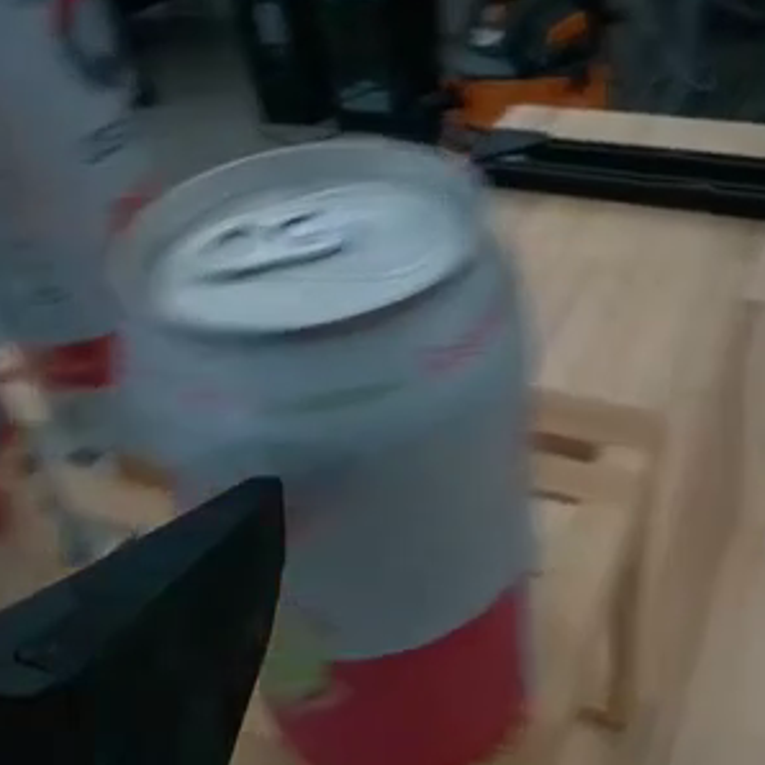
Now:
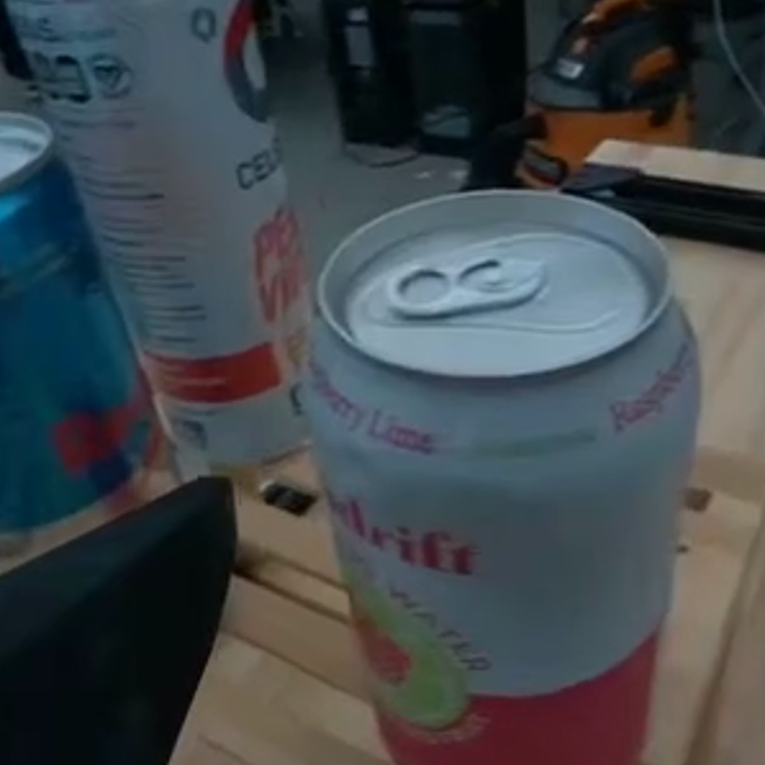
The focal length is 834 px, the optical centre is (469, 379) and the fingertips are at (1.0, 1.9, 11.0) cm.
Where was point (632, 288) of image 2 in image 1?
[445, 233]
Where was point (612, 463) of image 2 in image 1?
[427, 411]
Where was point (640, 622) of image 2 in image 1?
[492, 575]
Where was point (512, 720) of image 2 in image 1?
[373, 683]
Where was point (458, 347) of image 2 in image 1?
[257, 302]
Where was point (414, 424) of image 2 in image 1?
[220, 385]
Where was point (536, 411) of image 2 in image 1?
[340, 362]
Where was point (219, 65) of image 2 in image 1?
[49, 30]
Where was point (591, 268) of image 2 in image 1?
[405, 215]
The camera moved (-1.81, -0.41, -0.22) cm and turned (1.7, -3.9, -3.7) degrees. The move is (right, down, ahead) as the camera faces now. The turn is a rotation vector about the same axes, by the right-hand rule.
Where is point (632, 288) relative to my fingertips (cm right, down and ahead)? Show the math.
Match in image 1: (445, 233)
Lens distortion: small
With the camera's turn undone = (445, 233) rotated by (-1.7, 3.9, 3.7) degrees = (510, 259)
Disparity in x = 510 - 632 = -122 px
Pixels from centre = 510 - 469 = 41 px
Depth = (focal length * move right - pixels from centre * move ahead) / disparity = (834 * (-1.81) - 41 * (-0.22)) / (-122) = (-1509.54 - (-9.02)) / (-122) = -1500.52 / (-122) = 12.3 cm
Right of the camera = (x - centre x) * depth / focal length = (632 - 469) * 12.3 / 834 = 2.4 cm
Down from the camera = (y - centre y) * depth / focal length = (288 - 379) * 12.3 / 834 = -1.3 cm
From the fingertips = (right, down, depth) - fingertips = (2.4, -1.3, 12.3) - (1.0, 1.9, 11.0) = (1.4, -3.2, 1.3) cm
Between the fingers? no
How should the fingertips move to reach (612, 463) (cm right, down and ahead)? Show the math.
Match in image 1: (427, 411)
Lens distortion: small
With the camera's turn undone = (427, 411) rotated by (-1.7, 3.9, 3.7) degrees = (481, 435)
Disparity in x = 481 - 612 = -131 px
Pixels from centre = 481 - 469 = 12 px
Depth = (focal length * move right - pixels from centre * move ahead) / disparity = (834 * (-1.81) - 12 * (-0.22)) / (-131) = (-1509.54 - (-2.64)) / (-131) = -1506.9 / (-131) = 11.5 cm
Right of the camera = (x - centre x) * depth / focal length = (612 - 469) * 11.5 / 834 = 2.0 cm
Down from the camera = (y - centre y) * depth / focal length = (463 - 379) * 11.5 / 834 = 1.2 cm
From the fingertips = (right, down, depth) - fingertips = (2.0, 1.2, 11.5) - (1.0, 1.9, 11.0) = (1.0, -0.7, 0.5) cm
Between the fingers? maybe
